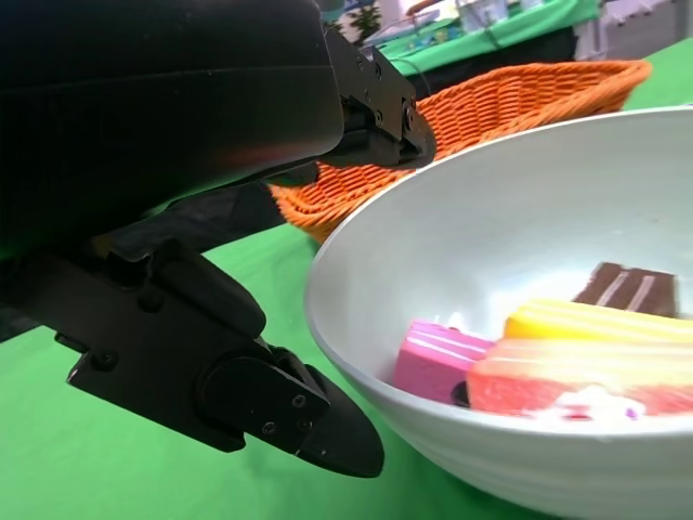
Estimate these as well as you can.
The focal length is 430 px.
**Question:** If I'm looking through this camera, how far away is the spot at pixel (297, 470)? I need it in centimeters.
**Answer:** Around 22.1 centimeters.

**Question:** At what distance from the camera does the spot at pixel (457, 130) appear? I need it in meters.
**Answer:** 0.461 meters or so.

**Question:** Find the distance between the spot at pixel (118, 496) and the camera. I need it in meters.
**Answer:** Roughly 0.246 meters.

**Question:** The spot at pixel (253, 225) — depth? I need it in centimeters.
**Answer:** Maybe 87.9 centimeters.

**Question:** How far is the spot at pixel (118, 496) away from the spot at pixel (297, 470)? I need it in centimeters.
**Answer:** They're about 11.4 centimeters apart.

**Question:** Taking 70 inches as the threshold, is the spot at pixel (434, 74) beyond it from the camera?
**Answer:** No.

